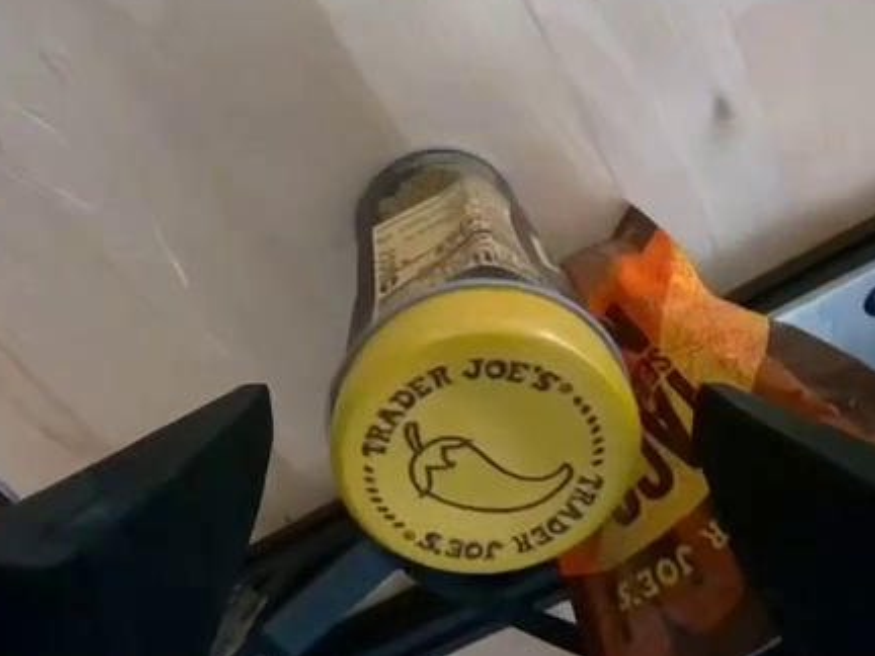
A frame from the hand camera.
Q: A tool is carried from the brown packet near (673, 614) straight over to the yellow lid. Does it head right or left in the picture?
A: left
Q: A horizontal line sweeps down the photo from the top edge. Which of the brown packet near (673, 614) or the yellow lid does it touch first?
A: the yellow lid
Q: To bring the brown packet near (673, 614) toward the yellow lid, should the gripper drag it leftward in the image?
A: yes
